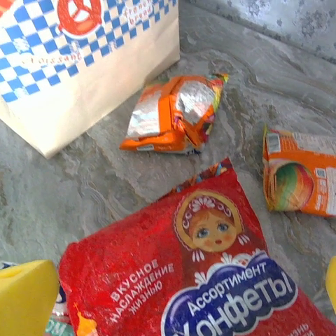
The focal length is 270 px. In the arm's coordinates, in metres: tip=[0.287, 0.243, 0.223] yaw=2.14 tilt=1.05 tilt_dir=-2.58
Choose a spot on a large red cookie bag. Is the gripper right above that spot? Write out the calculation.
Large red cookie bag: at (196, 280)
Going straight down, the gripper lands at: (191, 322)
Offset right in the picture ≈ 0.004 m
Offset up in the picture ≈ 0.033 m
Picture right, in the arm's axes = (cos(yaw), sin(yaw)) = (cos(2.14), sin(2.14)) = (-0.539, 0.842)
Picture up, in the arm's axes = (-sin(yaw), cos(yaw)) = (-0.842, -0.539)
Move = offset right * picture right + offset up * picture up = 0.004 * (-0.539, 0.842) + 0.033 * (-0.842, -0.539) = (-0.030, -0.014) m
New position = tip + move = (0.287, 0.243) + (-0.030, -0.014) = (0.257, 0.229) m
Distance to move = sqrt((-0.030)^2 + (-0.014)^2) = 0.033 m
Lined up (within 0.02 m)? 0.033 >= 0.02, so no
